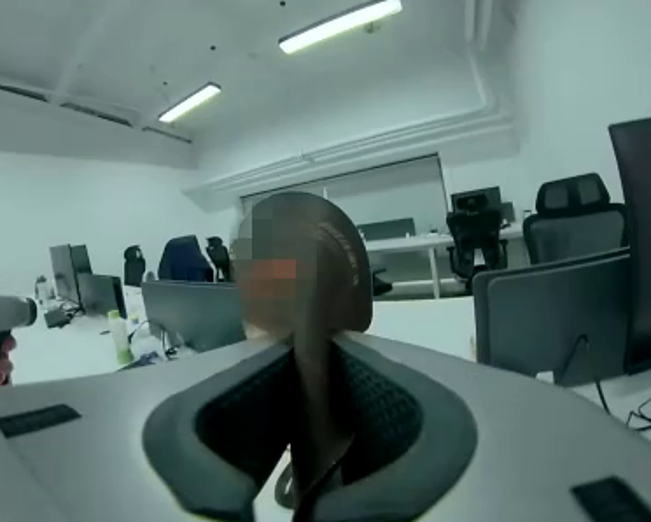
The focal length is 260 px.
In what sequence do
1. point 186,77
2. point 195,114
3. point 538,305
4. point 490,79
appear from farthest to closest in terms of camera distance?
point 195,114
point 186,77
point 490,79
point 538,305

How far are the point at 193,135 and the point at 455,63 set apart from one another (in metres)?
4.94

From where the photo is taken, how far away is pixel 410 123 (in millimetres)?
2541

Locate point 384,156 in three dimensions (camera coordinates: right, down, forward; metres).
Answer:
(0.828, -1.423, 3.407)

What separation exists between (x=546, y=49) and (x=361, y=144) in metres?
2.20

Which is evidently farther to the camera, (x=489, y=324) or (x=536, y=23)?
(x=536, y=23)

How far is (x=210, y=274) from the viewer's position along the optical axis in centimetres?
200.4

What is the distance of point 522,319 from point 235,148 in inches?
188.57

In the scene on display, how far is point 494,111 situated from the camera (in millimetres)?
2312

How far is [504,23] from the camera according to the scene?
1.71 metres

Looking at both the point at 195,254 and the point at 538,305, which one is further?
the point at 195,254

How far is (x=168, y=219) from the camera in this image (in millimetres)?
4183

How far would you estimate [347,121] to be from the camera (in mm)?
3330

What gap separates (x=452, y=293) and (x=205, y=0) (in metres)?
4.34

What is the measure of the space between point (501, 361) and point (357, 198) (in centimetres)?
350.0

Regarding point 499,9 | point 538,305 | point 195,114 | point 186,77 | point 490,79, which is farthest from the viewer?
point 195,114

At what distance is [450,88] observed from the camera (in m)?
2.66

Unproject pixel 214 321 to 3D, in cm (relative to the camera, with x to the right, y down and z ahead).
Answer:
(-33.9, 19.5, 79.2)

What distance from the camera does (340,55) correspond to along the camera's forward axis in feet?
9.18

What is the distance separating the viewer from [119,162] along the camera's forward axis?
336.2 centimetres

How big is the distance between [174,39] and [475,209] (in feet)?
12.14

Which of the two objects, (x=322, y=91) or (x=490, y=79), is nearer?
(x=490, y=79)

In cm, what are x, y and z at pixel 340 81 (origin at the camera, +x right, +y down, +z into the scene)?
(22.6, -254.7, 320.0)
